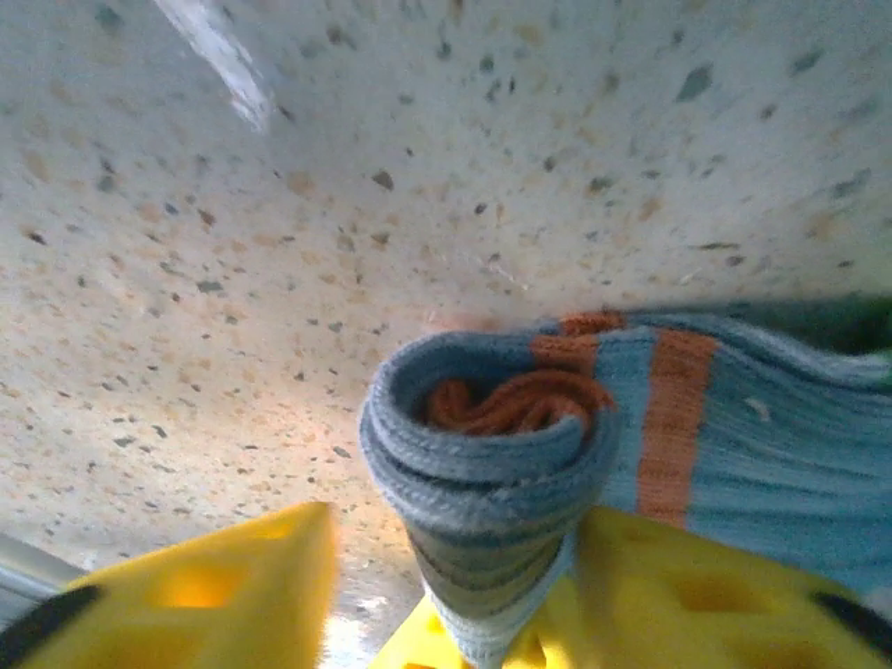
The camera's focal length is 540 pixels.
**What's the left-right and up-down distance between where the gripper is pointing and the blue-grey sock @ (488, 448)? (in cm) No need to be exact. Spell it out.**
zero centimetres right / three centimetres up

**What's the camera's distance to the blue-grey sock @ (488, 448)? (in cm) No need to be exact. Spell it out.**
seven centimetres

